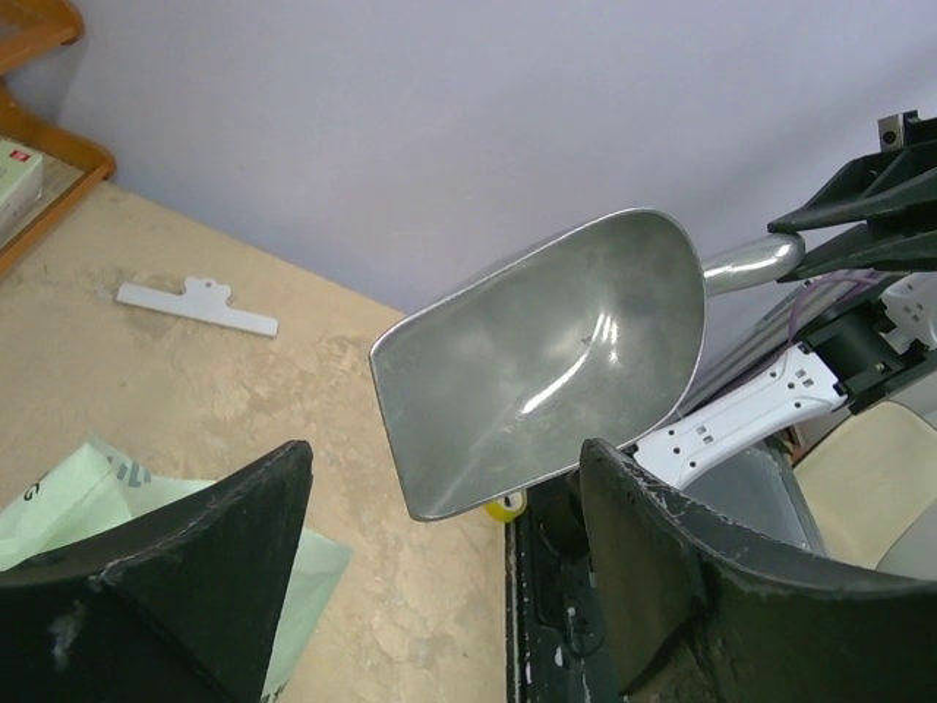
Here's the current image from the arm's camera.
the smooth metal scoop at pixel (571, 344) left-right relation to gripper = Right.
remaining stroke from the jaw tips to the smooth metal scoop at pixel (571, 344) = 6 cm.
